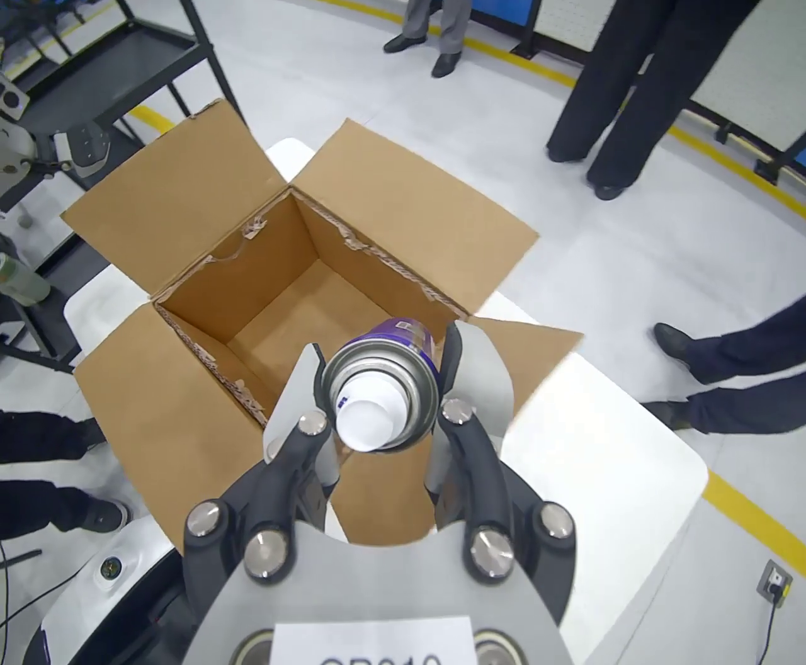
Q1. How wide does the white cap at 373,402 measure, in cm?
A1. 2.1 cm.

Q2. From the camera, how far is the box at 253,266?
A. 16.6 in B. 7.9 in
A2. A

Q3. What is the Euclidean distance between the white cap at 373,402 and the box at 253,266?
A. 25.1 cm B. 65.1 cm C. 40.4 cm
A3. C

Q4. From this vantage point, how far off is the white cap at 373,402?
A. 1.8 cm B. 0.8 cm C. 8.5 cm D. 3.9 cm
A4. C

